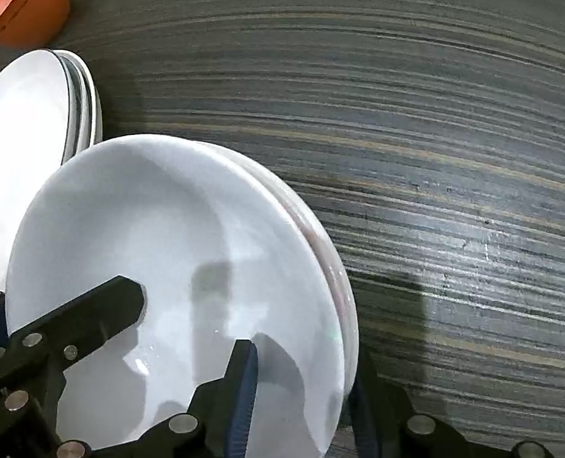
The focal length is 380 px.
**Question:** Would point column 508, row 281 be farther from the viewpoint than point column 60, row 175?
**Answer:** yep

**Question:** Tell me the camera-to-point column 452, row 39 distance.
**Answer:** 0.157 m

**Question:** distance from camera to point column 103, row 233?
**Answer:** 0.132 m

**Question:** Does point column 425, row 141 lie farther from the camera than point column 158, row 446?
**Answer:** yep

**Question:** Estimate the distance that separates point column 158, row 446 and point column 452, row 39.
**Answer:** 0.199 m

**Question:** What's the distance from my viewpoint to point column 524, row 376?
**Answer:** 0.124 m

